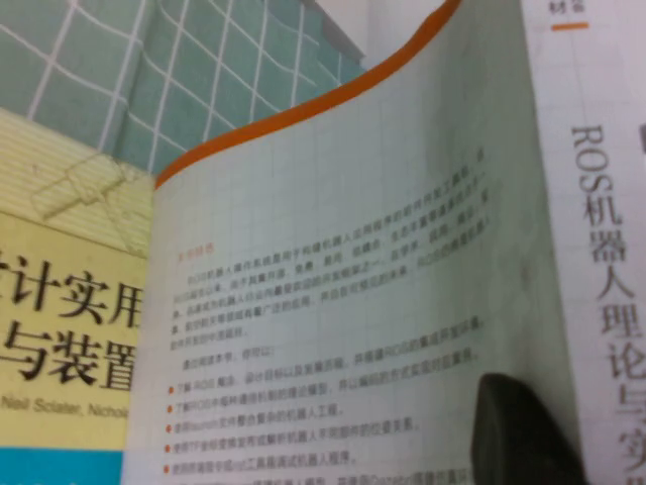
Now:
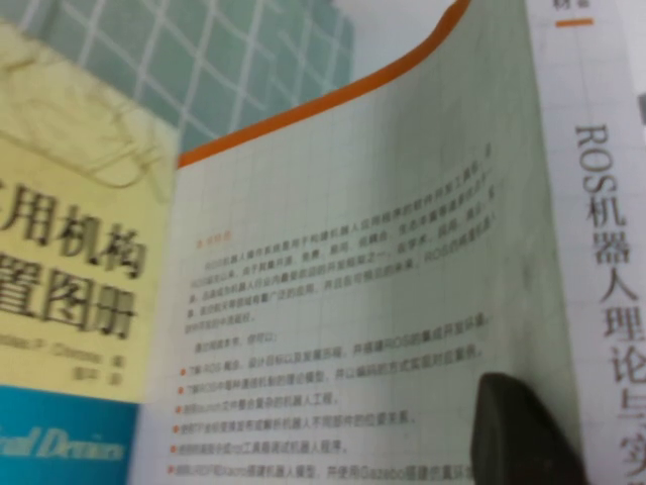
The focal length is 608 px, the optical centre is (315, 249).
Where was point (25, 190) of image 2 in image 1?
[123, 288]
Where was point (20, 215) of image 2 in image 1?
[122, 309]
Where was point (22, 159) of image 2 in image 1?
[117, 263]
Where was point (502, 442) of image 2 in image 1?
on the gripper
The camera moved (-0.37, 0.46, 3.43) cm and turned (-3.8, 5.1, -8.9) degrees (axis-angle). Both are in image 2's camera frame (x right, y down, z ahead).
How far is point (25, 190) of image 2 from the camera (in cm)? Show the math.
In image 1: (123, 288)
Lens distortion: small
With the camera's turn undone = (123, 288) rotated by (3.8, -5.1, 8.9) degrees = (61, 213)
Parallax in x = 61 - 25 = 36 px
Pixels from centre = 61 - 315 = -254 px
Depth = (focal length × move right - pixels from centre × move ahead) / parallax = (608 × (-0.37) - (-254) × 3.43) / 36 = (-224.96 - (-871.22)) / 36 = 646.26 / 36 = 18.0 cm
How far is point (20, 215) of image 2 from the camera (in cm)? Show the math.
In image 1: (122, 309)
Lens distortion: small
With the camera's turn undone = (122, 309) rotated by (3.8, -5.1, 8.9) degrees = (57, 234)
Parallax in x = 57 - 20 = 37 px
Pixels from centre = 57 - 315 = -258 px
Depth = (focal length × move right - pixels from centre × move ahead) / parallax = (608 × (-0.37) - (-258) × 3.43) / 37 = (-224.96 - (-884.94)) / 37 = 659.98 / 37 = 17.8 cm
